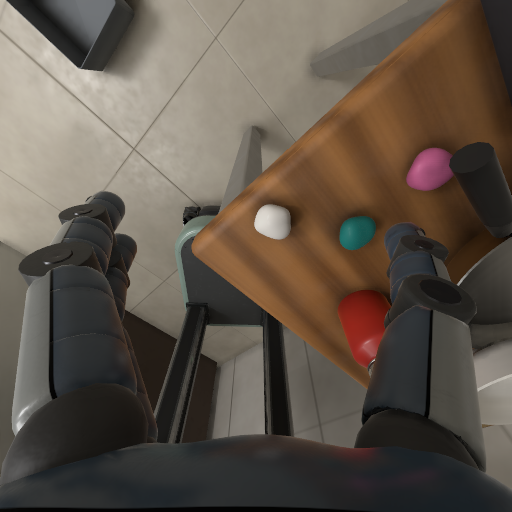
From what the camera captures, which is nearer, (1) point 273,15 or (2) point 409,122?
(2) point 409,122

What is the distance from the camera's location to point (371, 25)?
1.419ft

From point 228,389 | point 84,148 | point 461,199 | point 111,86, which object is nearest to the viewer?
point 461,199

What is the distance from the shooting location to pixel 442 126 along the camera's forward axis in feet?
0.639

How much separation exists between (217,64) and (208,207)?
0.511m

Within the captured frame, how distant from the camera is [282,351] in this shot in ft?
3.098

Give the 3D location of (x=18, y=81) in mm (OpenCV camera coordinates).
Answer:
(-850, -624, 875)

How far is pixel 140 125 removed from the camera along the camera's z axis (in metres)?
0.952

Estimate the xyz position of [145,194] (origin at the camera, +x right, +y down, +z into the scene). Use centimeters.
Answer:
(-50.1, -27.9, 110.9)

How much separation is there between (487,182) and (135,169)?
115.6 centimetres

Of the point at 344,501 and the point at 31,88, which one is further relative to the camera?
the point at 31,88

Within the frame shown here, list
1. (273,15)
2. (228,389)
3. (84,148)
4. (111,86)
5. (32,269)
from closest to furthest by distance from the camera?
(32,269) → (273,15) → (111,86) → (84,148) → (228,389)

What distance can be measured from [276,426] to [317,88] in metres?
1.137

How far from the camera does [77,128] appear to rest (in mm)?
959

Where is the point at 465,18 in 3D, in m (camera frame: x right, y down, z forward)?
(0.137, -0.155, 0.160)

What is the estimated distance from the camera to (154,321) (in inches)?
62.62

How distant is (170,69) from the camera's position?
853 millimetres

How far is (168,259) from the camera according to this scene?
4.302ft

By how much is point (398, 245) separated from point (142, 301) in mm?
1599

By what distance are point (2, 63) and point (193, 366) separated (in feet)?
4.139

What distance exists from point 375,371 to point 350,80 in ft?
3.543

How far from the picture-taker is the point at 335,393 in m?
1.120

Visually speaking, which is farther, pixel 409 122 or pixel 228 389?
pixel 228 389
